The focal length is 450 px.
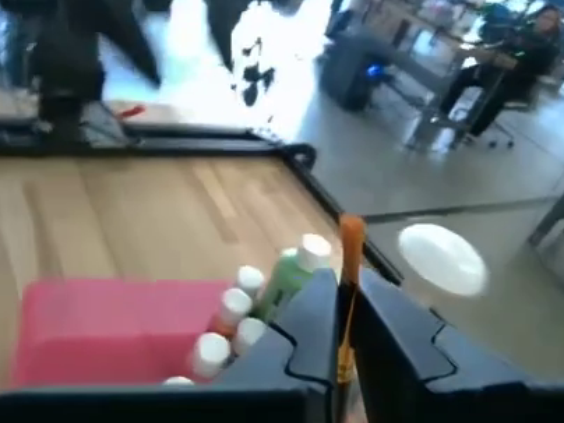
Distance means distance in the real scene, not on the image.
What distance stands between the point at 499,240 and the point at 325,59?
6.949 ft

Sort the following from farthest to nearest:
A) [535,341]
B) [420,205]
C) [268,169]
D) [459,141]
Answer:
[459,141], [420,205], [535,341], [268,169]

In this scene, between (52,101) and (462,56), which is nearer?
(52,101)

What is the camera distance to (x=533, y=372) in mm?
1935

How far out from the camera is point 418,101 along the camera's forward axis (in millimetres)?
3643

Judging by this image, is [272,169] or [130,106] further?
[272,169]

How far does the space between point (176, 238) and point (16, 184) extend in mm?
202

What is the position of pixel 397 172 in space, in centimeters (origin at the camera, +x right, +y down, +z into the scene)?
(80.4, -27.1, 312.4)

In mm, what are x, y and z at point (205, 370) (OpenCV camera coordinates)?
(-56, 119, 343)

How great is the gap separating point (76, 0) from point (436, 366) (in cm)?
28.4

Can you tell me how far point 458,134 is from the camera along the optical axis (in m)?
3.816

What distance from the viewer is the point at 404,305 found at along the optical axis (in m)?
0.081

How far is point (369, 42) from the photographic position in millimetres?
3523

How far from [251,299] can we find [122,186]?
1.029 ft

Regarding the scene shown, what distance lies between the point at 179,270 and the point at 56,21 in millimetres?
321

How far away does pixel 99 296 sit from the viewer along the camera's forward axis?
41.9 cm

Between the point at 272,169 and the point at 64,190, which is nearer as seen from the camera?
the point at 64,190

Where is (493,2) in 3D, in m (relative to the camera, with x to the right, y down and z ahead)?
(1.696, -1.678, 3.528)

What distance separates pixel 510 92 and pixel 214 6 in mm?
3929

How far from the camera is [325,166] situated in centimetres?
282.9

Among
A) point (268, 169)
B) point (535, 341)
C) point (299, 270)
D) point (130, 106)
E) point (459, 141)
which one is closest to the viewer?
point (299, 270)

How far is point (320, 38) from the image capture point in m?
4.003

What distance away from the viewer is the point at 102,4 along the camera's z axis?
253 mm
